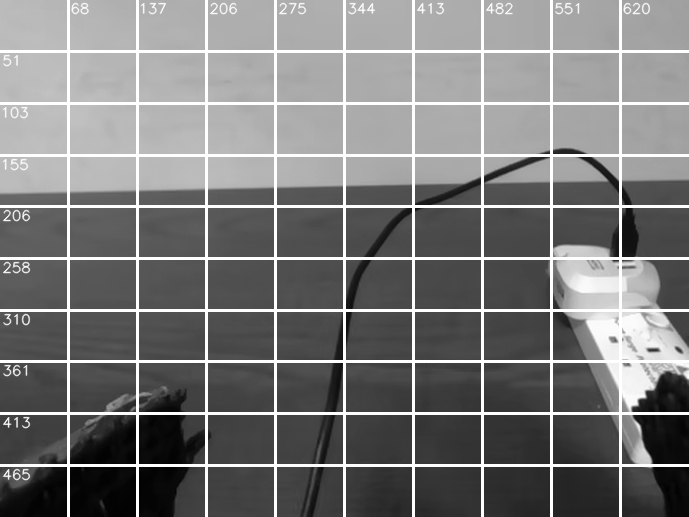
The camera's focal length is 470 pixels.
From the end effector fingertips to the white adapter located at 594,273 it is 0.269m.
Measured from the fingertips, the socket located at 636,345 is 0.265m away.
